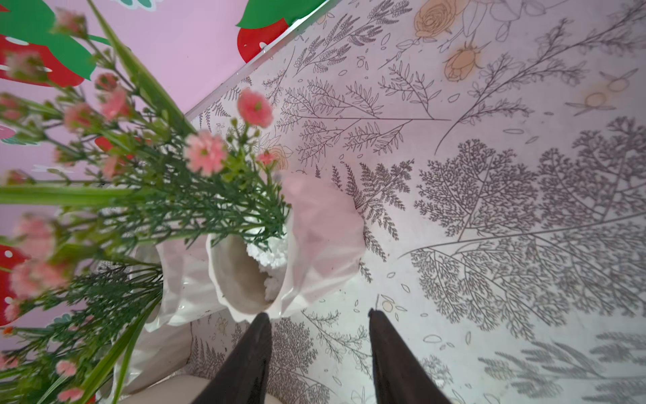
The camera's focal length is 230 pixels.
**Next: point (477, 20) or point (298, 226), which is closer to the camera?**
point (298, 226)

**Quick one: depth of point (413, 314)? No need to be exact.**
16 cm

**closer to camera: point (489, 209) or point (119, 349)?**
point (489, 209)

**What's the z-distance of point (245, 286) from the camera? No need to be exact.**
16 cm

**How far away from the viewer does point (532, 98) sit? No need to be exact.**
13 cm

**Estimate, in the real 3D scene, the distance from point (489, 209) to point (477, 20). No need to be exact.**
11 cm

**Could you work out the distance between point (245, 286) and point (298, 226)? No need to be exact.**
7 cm

